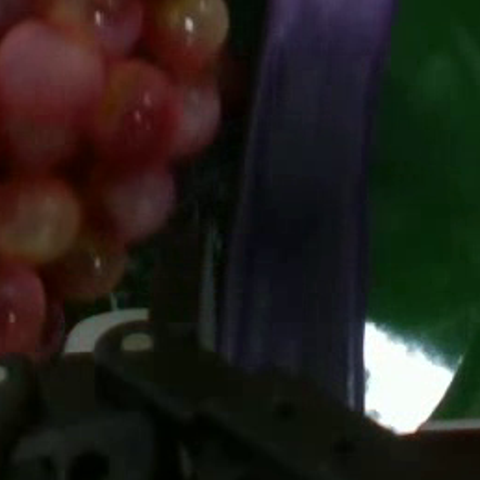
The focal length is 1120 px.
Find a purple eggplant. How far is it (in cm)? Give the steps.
Position in the image: (299, 262)
Edge pixels: (260, 65), (380, 77)
Apparent size = sqrt((380 - 260)^2 + (77 - 65)^2) = 121 px
Real size: about 2.8 cm
Distance = focal length * real size / apparent size = 1120 * 2.8 / 121 = 25.9 cm
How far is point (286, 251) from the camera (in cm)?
25.0
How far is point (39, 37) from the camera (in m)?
0.23
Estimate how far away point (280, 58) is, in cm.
25.5
